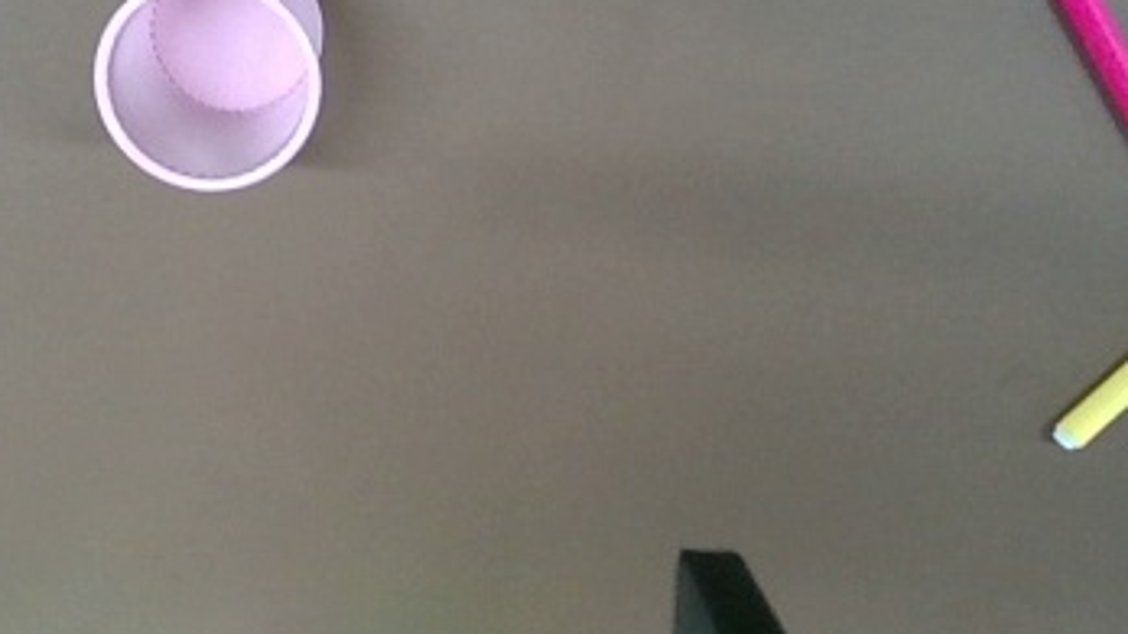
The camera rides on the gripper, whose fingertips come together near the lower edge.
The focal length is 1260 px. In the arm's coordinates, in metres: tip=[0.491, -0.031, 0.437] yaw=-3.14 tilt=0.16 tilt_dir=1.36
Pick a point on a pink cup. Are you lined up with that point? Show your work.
Pink cup: pixel (212, 56)
Spot straight below the gripper: (392, 55)
Gap right in the image ≈ -0.083 m
Gap up in the image ≈ 0.002 m
Image right, in the arm's axes = (cos(yaw), sin(yaw)) = (cos(-3.14), sin(-3.14)) = (-1.000, -0.002)
Image up, in the arm's axes = (-sin(yaw), cos(yaw)) = (0.002, -1.000)
Move = gap right · image right + gap up · image up = -0.083 · (-1.000, -0.002) + 0.002 · (0.002, -1.000) = (0.083, -0.002) m
Target = tip + move = (0.491, -0.031) + (0.083, -0.002) = (0.574, -0.033) m
Length of the move = √(0.083² + (-0.002)²) = 0.083 m
Lined up (within 0.02 m)? 0.083 ≥ 0.02, so no
